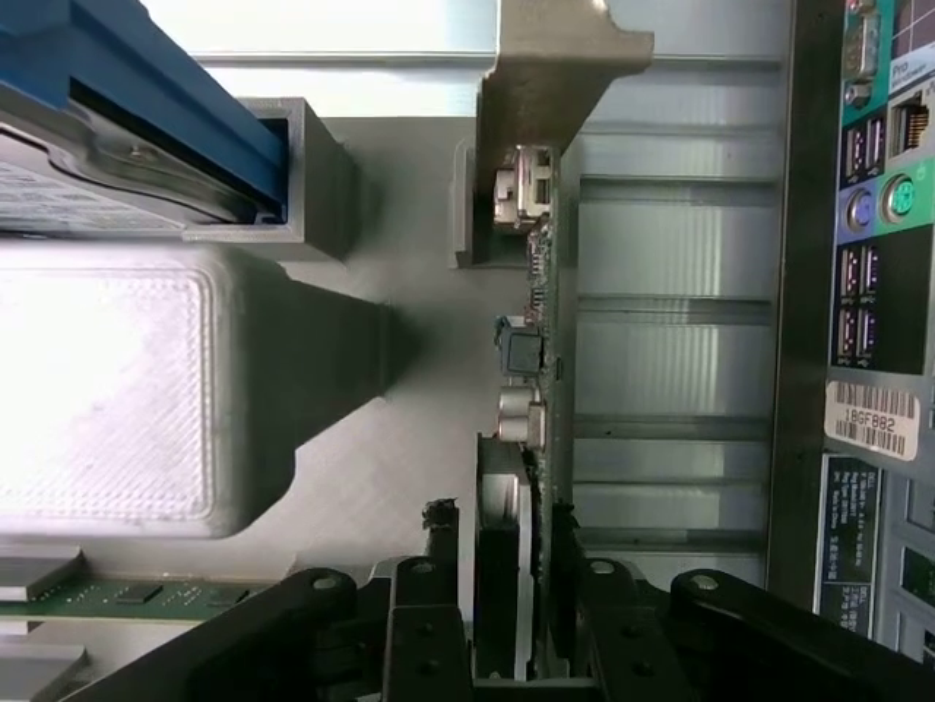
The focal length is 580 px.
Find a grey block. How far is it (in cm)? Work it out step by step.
Location: (117, 397)
Edges: (195, 539), (201, 248)
Apparent size = √((201 - 195)² + (539 - 248)²) = 291 px
Actual size ≈ 2.7 cm
Distance from the camera = focal length × actual size / apparent size = 580 × 2.7 / 291 = 5.4 cm
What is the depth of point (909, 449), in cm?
14.3
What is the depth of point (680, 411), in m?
0.20
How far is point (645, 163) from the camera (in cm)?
19.0
